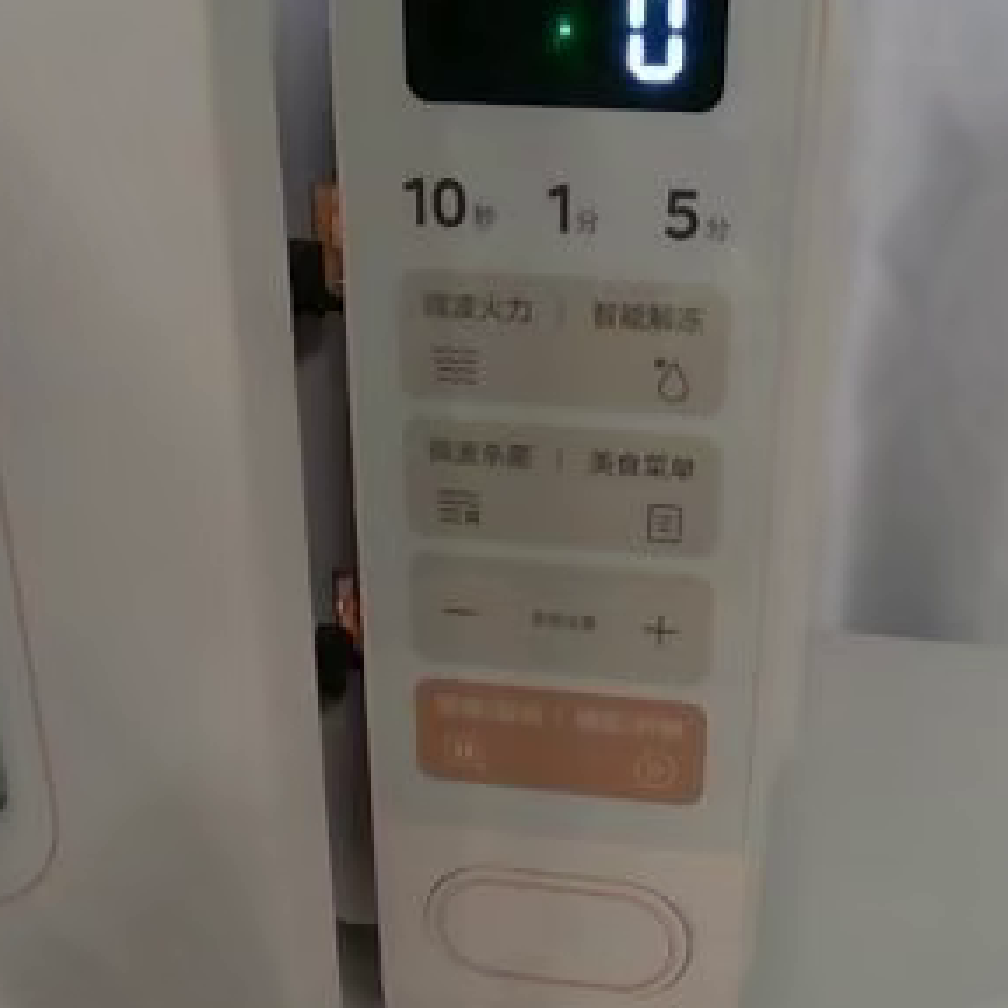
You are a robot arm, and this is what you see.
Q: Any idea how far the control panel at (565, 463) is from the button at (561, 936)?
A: 10.5 centimetres
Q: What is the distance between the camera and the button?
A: 29.7 centimetres
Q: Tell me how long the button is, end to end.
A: 5.7 centimetres
